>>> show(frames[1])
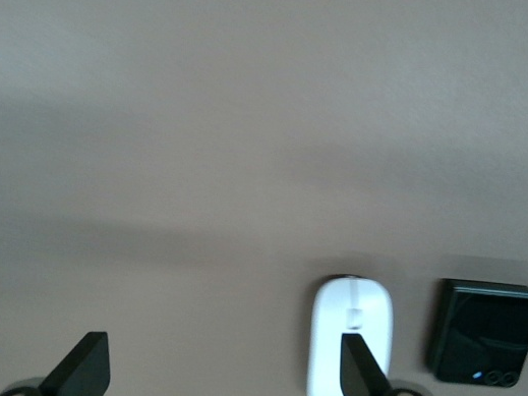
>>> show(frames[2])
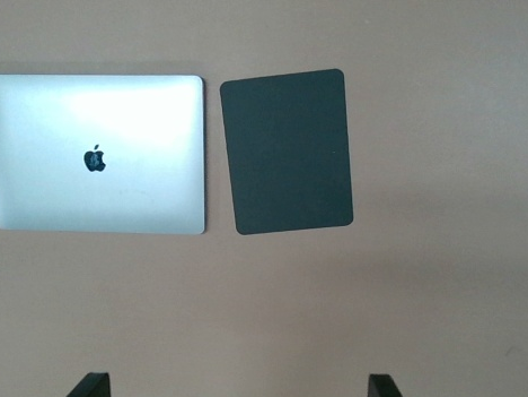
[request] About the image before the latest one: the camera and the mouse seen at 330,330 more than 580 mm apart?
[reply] no
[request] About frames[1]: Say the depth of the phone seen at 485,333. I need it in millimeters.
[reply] approx. 304 mm
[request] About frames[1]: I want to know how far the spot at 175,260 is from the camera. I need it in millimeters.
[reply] approx. 292 mm
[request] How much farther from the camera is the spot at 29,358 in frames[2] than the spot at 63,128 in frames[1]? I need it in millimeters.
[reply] 390 mm
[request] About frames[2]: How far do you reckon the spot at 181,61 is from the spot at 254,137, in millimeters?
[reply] approx. 137 mm
